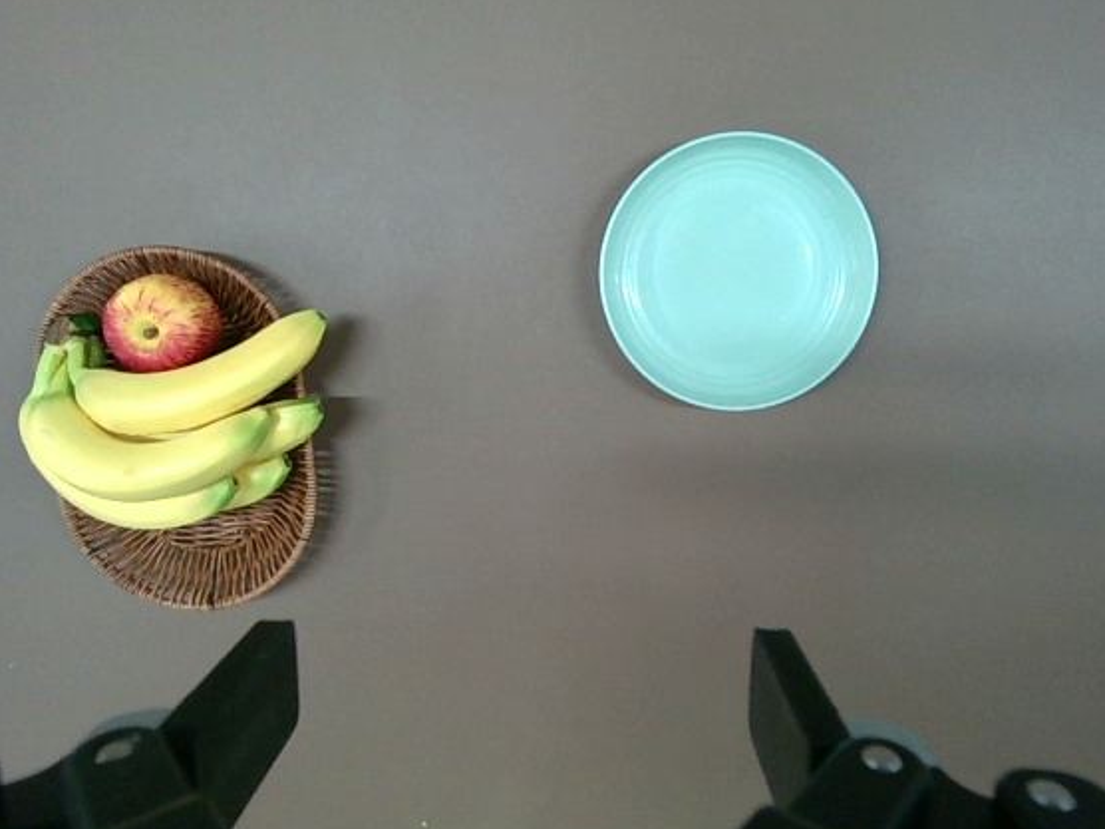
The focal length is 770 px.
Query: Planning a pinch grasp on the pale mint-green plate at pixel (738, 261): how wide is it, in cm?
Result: Just about 19.7 cm.
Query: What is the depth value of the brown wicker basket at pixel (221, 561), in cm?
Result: 60.9 cm.
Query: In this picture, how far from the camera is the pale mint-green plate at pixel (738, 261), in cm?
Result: Roughly 57.1 cm from the viewpoint.
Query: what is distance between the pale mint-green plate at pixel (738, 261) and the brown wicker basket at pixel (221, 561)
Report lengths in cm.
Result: Roughly 46.6 cm in a straight line.
